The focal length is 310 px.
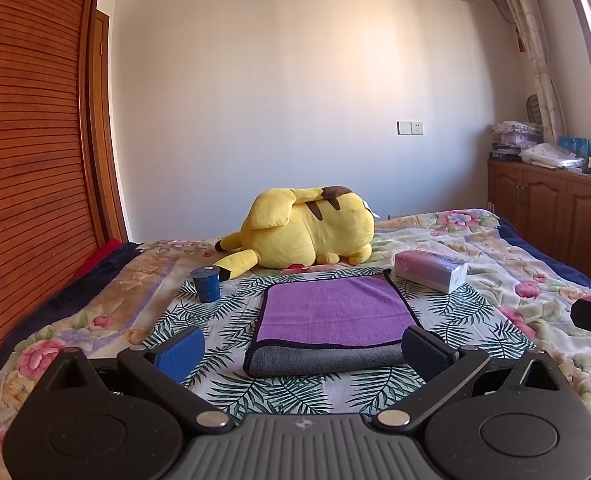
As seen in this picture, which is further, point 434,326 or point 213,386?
point 434,326

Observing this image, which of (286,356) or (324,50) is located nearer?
(286,356)

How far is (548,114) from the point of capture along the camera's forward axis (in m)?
1.265

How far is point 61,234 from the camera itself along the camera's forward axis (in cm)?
70.6

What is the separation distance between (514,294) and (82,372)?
773 millimetres

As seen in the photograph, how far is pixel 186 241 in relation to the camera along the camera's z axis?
1162 millimetres

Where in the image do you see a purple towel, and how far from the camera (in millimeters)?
[328, 314], 560 millimeters

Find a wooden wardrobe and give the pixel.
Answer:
(31, 156)

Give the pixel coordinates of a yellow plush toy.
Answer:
[307,232]

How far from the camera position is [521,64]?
4.916 ft

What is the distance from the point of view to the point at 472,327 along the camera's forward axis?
0.460 metres

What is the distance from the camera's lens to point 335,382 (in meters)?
0.385

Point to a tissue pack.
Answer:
[430, 271]

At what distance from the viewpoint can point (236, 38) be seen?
158.4 centimetres

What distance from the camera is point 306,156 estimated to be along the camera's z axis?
180.7 centimetres

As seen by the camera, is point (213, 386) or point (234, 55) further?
point (234, 55)

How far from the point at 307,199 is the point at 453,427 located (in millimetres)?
834

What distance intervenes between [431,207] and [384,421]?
203.3 cm

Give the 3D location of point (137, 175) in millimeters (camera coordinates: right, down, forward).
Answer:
(-1052, -442, 1820)

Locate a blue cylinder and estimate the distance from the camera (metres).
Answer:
(206,283), 0.638 metres

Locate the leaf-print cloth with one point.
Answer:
(202, 322)

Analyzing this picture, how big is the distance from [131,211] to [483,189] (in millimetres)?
2417

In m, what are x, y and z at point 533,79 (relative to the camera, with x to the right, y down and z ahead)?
(1.631, -1.158, 1.433)
